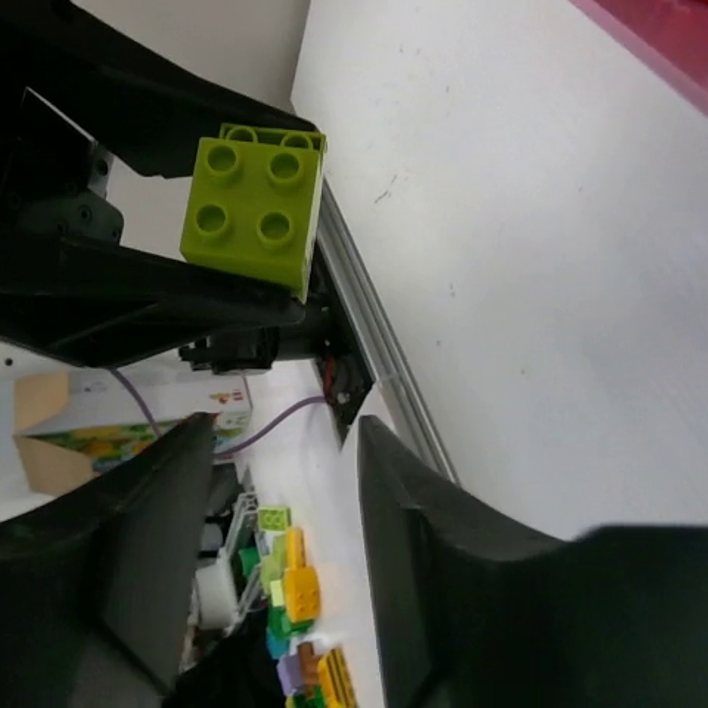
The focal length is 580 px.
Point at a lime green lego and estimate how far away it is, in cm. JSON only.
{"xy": [252, 210], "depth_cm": 14.4}
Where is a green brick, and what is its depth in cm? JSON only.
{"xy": [272, 516], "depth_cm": 82.5}
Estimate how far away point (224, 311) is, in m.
0.160
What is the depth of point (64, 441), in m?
0.810
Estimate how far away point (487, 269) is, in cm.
35.2
